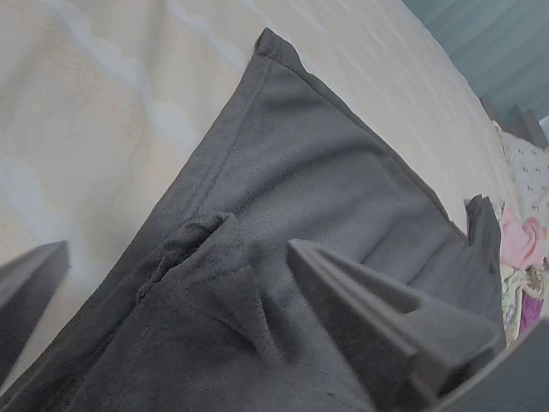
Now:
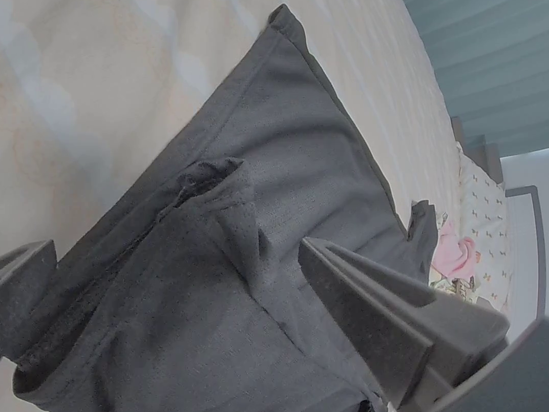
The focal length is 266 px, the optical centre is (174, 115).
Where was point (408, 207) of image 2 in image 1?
[462, 209]
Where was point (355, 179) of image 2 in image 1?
[395, 197]
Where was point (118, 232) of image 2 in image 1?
[103, 319]
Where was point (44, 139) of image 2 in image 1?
[10, 221]
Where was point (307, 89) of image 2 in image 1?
[315, 112]
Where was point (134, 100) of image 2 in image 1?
[107, 166]
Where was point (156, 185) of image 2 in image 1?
[144, 258]
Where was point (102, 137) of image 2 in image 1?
[73, 212]
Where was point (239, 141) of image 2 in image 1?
[242, 189]
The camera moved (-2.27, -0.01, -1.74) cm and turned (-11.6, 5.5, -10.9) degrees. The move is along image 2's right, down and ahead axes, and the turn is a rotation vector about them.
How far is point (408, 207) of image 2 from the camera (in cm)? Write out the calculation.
In image 1: (462, 209)
Lens distortion: too large to triangulate
Estimated depth ≈ 32.6 cm
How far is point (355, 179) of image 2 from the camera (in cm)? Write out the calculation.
In image 1: (395, 197)
Lens distortion: too large to triangulate
Estimated depth ≈ 22.6 cm
